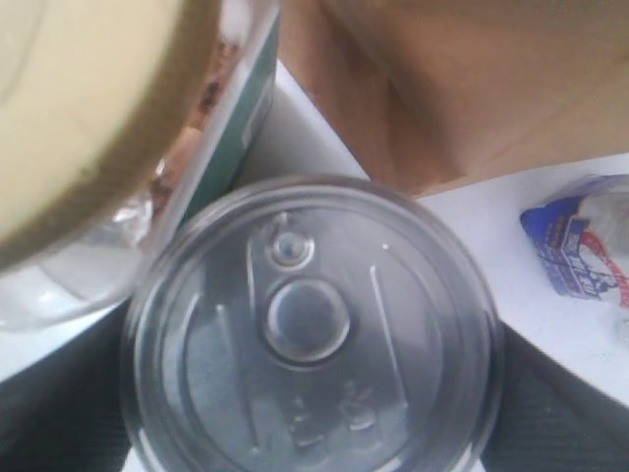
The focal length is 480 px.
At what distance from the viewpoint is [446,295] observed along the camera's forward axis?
9.2 centimetres

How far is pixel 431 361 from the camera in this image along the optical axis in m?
0.091

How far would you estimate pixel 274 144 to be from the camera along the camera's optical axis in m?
0.216

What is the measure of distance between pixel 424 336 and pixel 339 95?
5.07 inches

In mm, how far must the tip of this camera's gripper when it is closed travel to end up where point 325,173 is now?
109

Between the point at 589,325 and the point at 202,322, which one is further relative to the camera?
the point at 589,325

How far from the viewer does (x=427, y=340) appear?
0.299 ft

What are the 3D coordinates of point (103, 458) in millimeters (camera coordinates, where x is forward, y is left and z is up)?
(80, 34, -40)

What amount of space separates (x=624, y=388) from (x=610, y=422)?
19.0cm

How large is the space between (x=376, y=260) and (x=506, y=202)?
5.98 inches

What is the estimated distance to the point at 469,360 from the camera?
9.1 centimetres

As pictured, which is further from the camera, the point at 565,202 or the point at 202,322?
the point at 565,202

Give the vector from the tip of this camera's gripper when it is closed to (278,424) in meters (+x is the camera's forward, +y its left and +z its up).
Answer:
(-0.030, 0.006, -0.007)

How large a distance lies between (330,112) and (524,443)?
0.155 m

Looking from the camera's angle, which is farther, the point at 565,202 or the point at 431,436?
the point at 565,202

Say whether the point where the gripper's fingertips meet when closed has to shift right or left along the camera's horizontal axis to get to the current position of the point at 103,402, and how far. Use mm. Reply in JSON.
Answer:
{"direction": "left", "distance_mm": 34}

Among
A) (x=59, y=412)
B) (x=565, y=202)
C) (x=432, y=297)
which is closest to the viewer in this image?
(x=59, y=412)

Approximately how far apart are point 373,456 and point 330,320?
2.6 cm

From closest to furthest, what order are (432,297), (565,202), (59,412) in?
1. (59,412)
2. (432,297)
3. (565,202)

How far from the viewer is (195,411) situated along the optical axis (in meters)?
0.090

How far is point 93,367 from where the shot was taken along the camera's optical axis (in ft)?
0.273

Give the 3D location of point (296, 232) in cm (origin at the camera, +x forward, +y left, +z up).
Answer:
(9.3, 0.3, -0.3)

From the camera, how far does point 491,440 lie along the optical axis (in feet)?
0.298

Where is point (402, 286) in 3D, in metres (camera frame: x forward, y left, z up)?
(0.092, -0.017, -0.014)

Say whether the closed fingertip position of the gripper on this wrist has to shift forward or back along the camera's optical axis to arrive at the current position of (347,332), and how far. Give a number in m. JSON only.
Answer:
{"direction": "back", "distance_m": 0.029}

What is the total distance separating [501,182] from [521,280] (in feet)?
0.151

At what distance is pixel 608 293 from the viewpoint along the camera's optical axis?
0.597ft
